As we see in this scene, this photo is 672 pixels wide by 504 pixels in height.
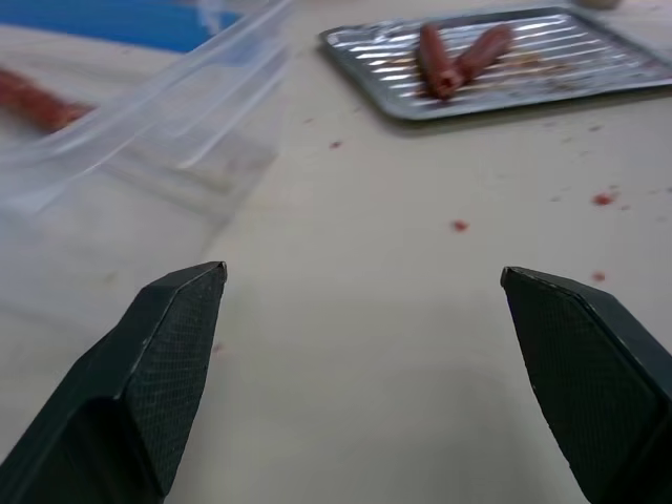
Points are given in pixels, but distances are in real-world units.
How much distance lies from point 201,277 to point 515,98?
0.19 metres

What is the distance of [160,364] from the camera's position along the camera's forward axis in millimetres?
65

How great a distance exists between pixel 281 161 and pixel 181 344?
11.8cm

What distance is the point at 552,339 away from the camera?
8.1 cm

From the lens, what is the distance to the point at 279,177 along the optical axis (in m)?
0.17

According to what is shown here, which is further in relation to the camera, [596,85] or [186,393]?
[596,85]

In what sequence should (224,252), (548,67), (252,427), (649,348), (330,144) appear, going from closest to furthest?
1. (649,348)
2. (252,427)
3. (224,252)
4. (330,144)
5. (548,67)

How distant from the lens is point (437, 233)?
0.470ft

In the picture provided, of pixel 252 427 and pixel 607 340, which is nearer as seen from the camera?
pixel 607 340

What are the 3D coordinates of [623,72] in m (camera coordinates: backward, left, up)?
(-0.232, -0.173, 0.107)

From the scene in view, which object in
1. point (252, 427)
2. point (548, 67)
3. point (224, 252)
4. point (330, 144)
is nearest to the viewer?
point (252, 427)

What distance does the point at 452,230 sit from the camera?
0.14 m

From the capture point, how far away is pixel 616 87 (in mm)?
217

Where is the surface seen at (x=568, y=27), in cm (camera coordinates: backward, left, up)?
(-28.6, -17.3, 16.4)

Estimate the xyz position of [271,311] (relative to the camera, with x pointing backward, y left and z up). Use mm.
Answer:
(-119, 16, -16)

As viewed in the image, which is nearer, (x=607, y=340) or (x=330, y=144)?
(x=607, y=340)

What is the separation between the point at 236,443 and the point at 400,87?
19.1cm

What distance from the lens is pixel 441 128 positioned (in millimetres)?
195

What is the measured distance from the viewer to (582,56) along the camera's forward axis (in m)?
0.25

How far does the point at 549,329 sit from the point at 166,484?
0.253 ft

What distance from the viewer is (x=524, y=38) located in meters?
0.27

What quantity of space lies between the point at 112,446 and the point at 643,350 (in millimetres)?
80

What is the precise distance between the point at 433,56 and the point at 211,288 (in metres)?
0.21
